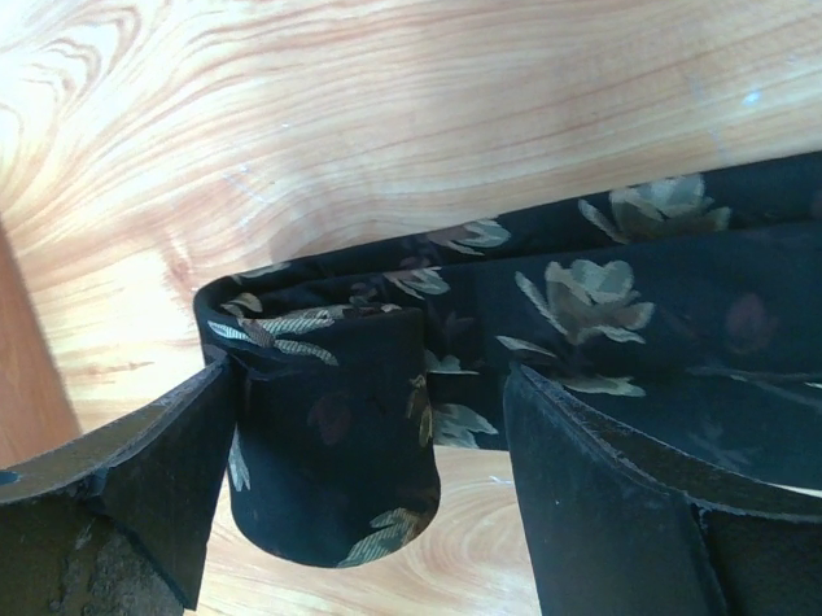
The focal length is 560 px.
Before grasping the fabric at pixel (699, 297), does the gripper need to go left? (yes/no) Answer: No.
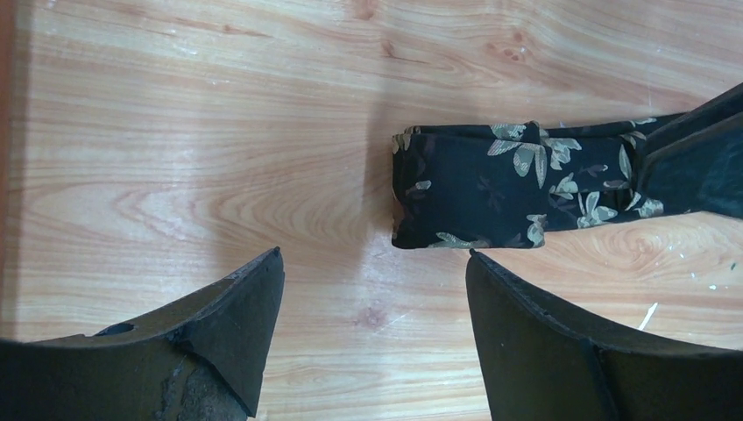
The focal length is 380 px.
Before grasping the fabric at pixel (498, 183), does the gripper need to go left? (yes/no) Answer: No.
